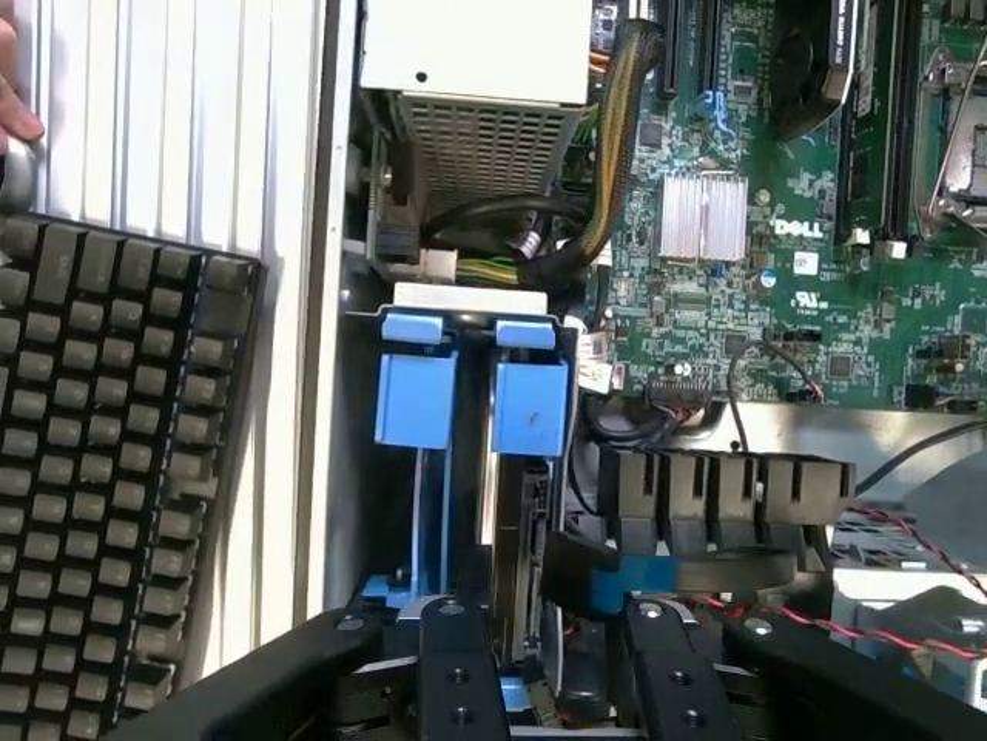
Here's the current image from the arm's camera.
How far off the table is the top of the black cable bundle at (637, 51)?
10.1 centimetres
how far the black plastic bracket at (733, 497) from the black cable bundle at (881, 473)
10.7 centimetres
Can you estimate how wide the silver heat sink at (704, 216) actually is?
4.3 centimetres
